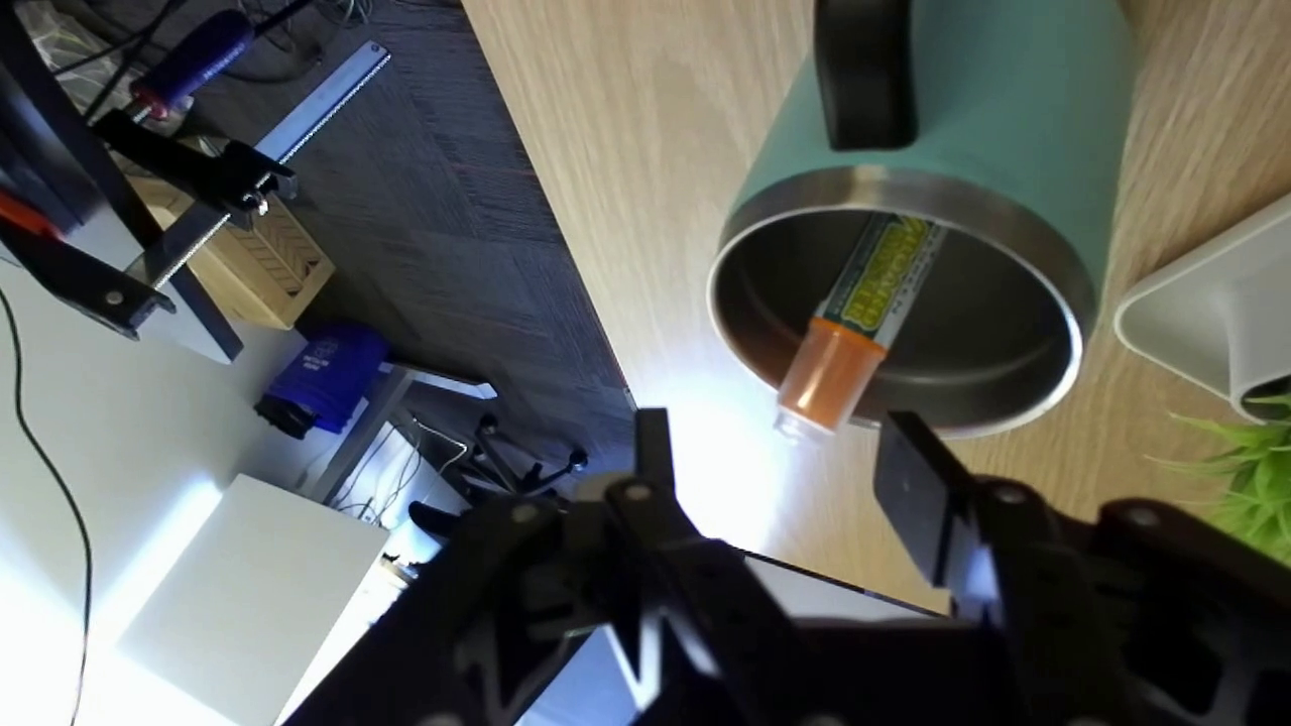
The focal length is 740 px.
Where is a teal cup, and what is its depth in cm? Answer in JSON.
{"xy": [952, 122], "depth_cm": 14.5}
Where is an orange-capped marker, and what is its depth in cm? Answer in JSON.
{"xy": [858, 319], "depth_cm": 19.0}
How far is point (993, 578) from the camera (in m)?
0.097
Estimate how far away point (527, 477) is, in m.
2.982
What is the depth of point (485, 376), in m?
2.495
